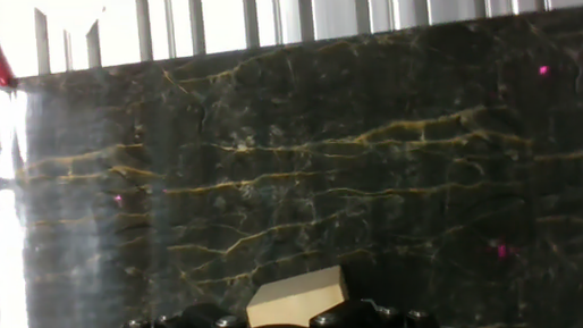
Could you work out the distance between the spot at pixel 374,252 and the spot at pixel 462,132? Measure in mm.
101

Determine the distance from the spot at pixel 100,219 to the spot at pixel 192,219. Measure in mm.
68

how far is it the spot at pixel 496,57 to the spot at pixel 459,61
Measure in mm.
23

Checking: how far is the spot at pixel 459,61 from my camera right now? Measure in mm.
348

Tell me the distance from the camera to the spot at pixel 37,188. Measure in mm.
378

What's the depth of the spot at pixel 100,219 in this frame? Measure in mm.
373

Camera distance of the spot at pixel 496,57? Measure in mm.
346

